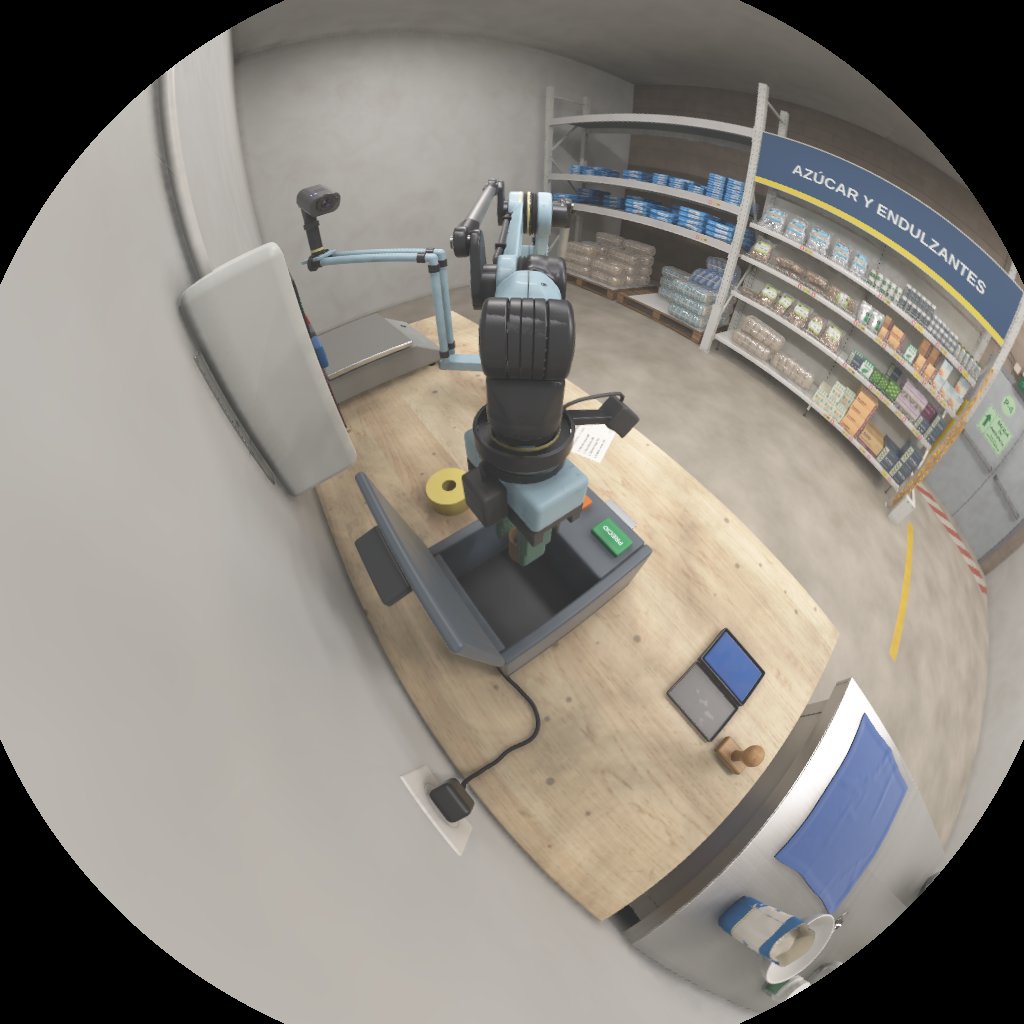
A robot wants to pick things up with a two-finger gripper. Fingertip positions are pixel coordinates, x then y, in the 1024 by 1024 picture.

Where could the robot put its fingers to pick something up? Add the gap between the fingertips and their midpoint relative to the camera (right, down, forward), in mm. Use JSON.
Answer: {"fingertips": [[730, 775], [758, 736]], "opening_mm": 69, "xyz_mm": [311, 325, 289]}

